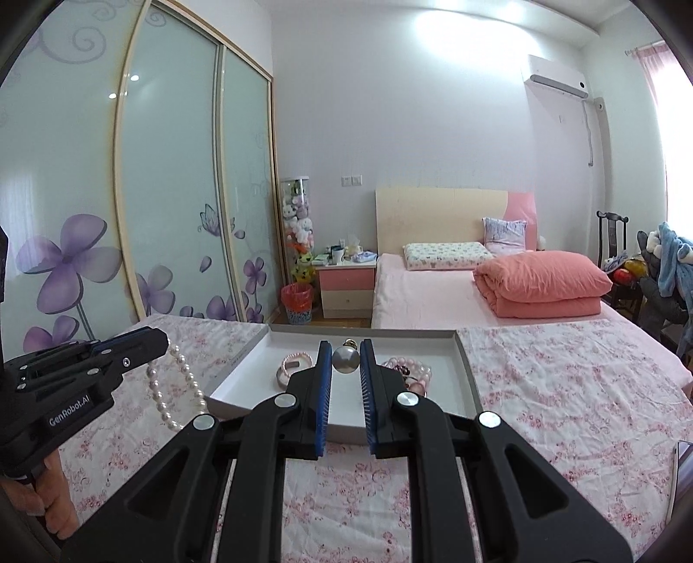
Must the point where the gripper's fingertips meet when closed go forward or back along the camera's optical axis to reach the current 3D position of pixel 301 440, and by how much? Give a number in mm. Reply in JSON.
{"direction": "back", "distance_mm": 64}

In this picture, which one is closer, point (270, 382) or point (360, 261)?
point (270, 382)

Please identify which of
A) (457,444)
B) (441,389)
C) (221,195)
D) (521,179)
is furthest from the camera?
(521,179)

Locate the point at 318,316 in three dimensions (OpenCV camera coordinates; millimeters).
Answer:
(-235, 299, 2247)

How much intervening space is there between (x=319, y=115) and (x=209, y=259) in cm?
159.5

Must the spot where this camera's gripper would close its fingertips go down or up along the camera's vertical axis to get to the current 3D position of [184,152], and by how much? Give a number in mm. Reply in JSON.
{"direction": "up", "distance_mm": 736}

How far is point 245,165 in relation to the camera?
68.94 inches

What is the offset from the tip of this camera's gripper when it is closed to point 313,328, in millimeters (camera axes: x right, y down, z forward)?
(-56, 45, 322)

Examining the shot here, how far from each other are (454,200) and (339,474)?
7.323 feet

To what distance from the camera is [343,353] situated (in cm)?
12.4

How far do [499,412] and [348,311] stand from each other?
75.52 inches

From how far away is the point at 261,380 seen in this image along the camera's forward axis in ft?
1.182

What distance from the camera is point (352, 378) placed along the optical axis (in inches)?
14.14

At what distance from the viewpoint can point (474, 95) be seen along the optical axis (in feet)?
5.833

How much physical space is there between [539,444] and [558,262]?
1.217 meters

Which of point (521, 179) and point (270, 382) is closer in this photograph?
point (270, 382)

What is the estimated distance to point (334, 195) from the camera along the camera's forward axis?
2264 millimetres

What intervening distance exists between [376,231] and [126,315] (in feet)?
6.481

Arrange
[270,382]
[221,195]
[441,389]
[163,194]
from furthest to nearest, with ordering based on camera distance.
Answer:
[221,195] → [163,194] → [270,382] → [441,389]

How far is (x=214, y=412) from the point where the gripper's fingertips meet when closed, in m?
0.260

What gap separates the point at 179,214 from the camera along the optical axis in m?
1.159

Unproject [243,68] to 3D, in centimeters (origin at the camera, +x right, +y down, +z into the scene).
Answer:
(-79.7, -165.8, 147.4)

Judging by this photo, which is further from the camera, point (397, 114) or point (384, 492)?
point (397, 114)

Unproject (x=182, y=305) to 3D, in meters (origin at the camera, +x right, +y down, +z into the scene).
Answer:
(-0.842, 0.124, 1.188)

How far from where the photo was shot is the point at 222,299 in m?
1.563

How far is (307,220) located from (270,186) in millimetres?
475

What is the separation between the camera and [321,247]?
7.942ft
